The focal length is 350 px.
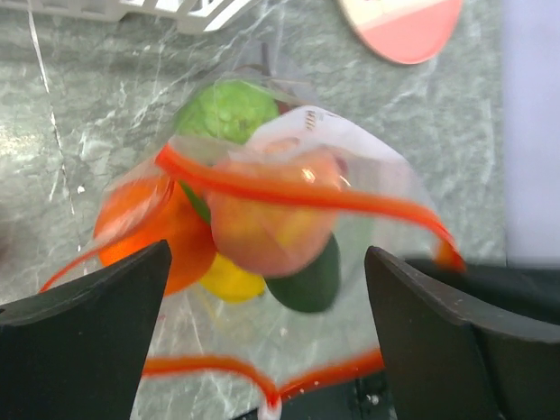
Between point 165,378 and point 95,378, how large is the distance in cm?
26.7

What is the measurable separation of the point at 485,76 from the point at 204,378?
1.824ft

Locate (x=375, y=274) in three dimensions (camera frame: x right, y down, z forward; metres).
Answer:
(0.036, 0.024, 0.133)

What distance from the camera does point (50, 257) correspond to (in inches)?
10.84

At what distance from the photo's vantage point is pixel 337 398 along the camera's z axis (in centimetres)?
42.7

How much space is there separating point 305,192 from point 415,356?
2.50 inches

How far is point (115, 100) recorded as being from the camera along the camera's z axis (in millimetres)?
288

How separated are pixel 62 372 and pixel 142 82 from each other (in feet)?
0.888

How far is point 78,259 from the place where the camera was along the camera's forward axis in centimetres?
28.4

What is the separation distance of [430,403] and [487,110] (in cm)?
56.0

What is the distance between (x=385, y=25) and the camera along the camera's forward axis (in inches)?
16.04

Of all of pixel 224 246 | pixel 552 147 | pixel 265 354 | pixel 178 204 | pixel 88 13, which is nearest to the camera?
pixel 224 246

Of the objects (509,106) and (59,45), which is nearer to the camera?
(59,45)

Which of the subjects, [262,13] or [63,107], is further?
[262,13]

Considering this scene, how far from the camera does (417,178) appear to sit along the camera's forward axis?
18.37 inches

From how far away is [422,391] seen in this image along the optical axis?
8.8cm

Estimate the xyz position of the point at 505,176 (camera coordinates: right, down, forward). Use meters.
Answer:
(0.365, -0.055, 0.565)

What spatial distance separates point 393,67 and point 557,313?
39.3cm

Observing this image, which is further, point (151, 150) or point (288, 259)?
point (151, 150)

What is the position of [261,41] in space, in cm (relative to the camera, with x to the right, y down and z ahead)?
(-1.9, -16.5, 34.5)

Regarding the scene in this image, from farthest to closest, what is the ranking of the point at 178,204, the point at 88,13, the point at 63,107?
the point at 63,107 > the point at 88,13 > the point at 178,204

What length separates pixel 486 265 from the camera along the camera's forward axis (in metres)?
0.125

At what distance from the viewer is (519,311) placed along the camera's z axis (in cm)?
10.9
